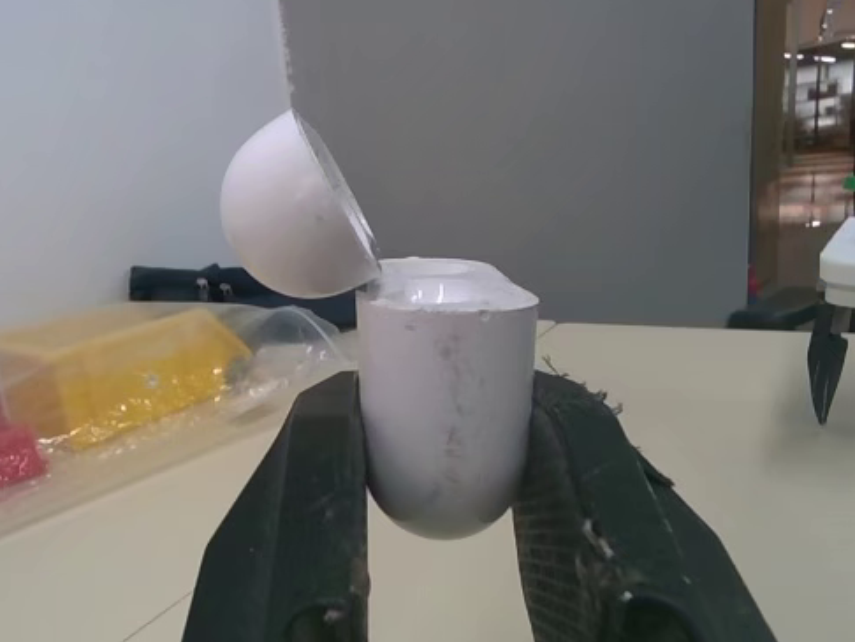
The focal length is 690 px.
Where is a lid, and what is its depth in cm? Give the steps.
Location: (296, 227)
Endpoints: (249, 140), (331, 295)
Apparent size = √((331 - 249)² + (295 - 140)²) = 175 px
Physical size ≈ 2.0 cm
Distance = focal length × physical size / apparent size = 690 × 2.0 / 175 = 7.9 cm
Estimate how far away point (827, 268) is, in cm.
32.4
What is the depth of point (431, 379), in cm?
7.5
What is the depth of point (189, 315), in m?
0.564
